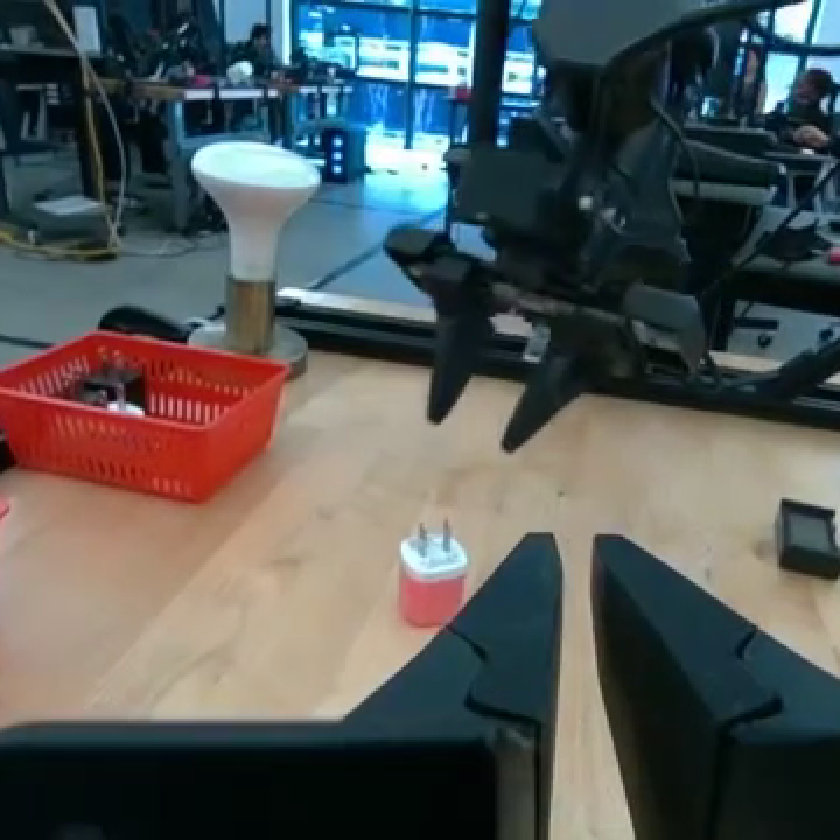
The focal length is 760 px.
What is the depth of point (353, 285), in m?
3.35
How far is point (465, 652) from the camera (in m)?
0.07
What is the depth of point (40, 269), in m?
3.47
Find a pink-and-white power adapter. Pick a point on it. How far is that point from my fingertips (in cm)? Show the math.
Where the fingertips would meet: at (570, 560), depth ≈ 11.0 cm
Pink-and-white power adapter: at (435, 558), depth ≈ 36.1 cm
Ahead = object depth - fingertip depth = 36.1 - 11.0 = 25.1 cm
Right of the fingertips ≈ -4.1 cm
Down from the fingertips ≈ 4.3 cm
Total distance = √(ahead² + right² + down²) = √(25.1² + (-4.1)² + 4.3²) = 25.8 cm
